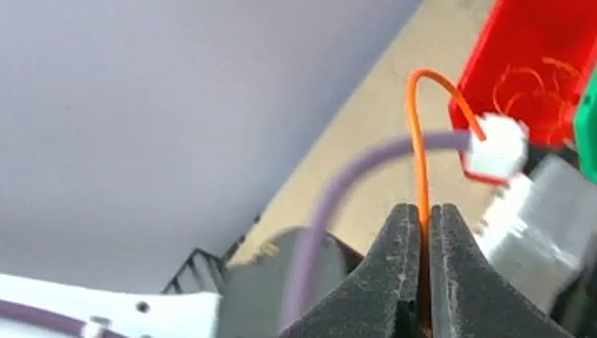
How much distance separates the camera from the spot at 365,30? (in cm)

About 83 cm.

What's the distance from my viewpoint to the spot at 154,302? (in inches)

About 14 in.

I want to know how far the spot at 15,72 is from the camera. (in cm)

About 72 cm.

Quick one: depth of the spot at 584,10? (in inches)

About 23 in.

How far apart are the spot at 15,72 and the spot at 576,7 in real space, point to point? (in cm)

About 51 cm.

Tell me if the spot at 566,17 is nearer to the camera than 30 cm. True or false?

False.

